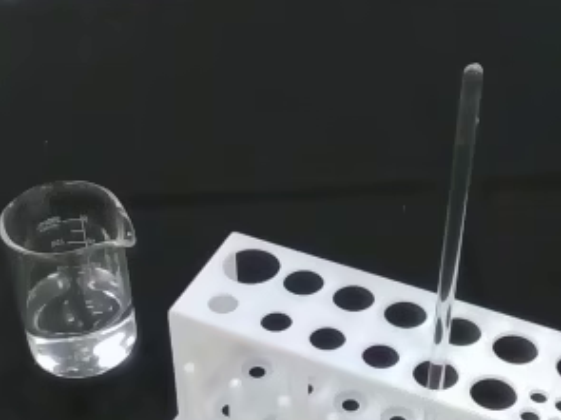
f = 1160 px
How far does the camera sit from the surface at (284, 76)?
Answer:
~93.0 centimetres
does the camera sit more than 20 centimetres from the surface at (428, 371)
Answer:
Yes
i need the depth for the surface at (461, 362)
Answer:
~56.1 centimetres
